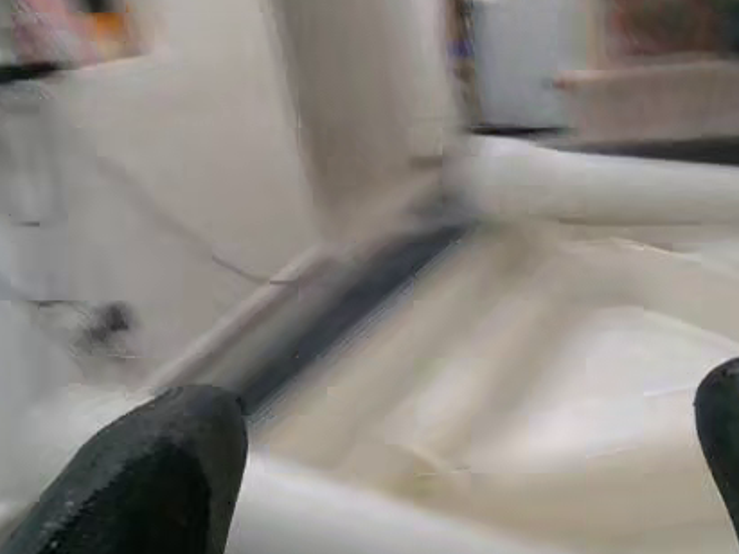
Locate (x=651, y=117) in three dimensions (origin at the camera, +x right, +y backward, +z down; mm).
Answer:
(414, -1058, -232)

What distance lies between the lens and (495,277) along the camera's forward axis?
0.353 meters

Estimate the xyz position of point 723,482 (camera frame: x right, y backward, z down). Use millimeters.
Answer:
(46, -91, 27)

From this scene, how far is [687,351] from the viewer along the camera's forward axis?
0.979 feet

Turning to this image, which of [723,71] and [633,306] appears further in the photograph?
[723,71]

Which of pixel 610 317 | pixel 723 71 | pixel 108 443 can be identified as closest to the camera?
pixel 108 443

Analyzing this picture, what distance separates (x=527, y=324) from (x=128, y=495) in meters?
0.281

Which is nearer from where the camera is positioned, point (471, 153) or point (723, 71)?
point (471, 153)

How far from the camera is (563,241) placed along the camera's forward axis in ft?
1.194

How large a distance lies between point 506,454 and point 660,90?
0.936 meters

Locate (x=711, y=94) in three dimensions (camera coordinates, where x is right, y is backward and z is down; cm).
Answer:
(48.1, -101.1, -25.6)

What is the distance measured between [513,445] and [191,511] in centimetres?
18.6

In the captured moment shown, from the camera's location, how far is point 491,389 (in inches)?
11.21

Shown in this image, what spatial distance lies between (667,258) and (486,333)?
0.093m

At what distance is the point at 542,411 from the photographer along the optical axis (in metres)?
0.270

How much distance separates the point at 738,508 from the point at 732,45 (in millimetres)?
1056

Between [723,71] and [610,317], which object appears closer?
[610,317]

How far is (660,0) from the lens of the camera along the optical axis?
1021 millimetres

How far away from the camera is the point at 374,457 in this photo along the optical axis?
23.3 centimetres

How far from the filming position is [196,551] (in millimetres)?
81

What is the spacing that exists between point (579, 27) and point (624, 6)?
0.290 ft

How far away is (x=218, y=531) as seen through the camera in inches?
3.48

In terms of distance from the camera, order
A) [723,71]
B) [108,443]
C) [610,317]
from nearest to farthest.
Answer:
[108,443]
[610,317]
[723,71]
